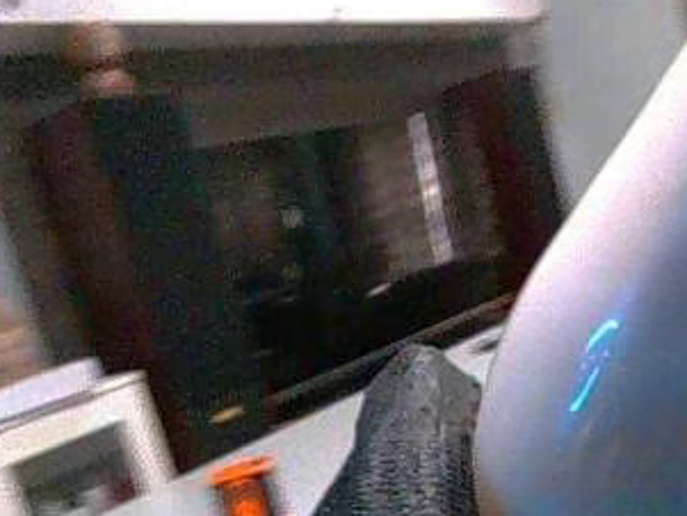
Question: what is distance between the point at x=443, y=382 and the point at x=672, y=355
Give it in mm. No need to be exact.
Answer: 27

Question: camera to the point at x=507, y=366 distance pls
Give it in mm. No need to be exact.
Answer: 72

Question: What's the distance from my viewpoint to the point at x=672, y=355? Give it in mm. No need to be exact.
Answer: 62

Question: Which is closer to the camera if you compare the point at x=503, y=478 and the point at x=439, y=364?
Answer: point at x=503, y=478

Question: So how far away from us is the point at x=443, y=382 in this picture? Give it in mm. No need to be exact.
Answer: 85

Question: i need the depth for the point at x=411, y=366
Give it in mm. No need to be exact.
Answer: 90

